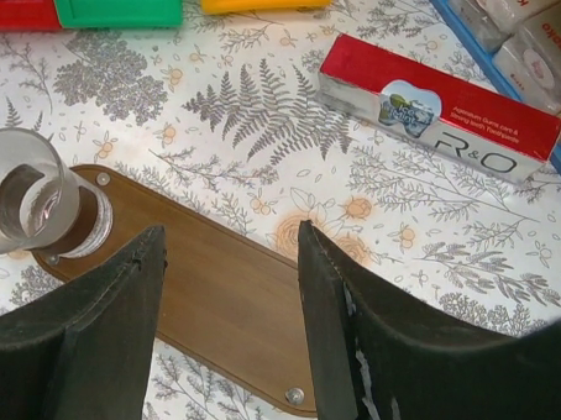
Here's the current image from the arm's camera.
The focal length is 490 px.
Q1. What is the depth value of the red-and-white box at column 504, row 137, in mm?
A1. approximately 363 millimetres

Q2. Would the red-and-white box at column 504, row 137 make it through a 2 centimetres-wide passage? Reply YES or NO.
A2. NO

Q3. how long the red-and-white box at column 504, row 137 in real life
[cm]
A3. approximately 18.3 centimetres

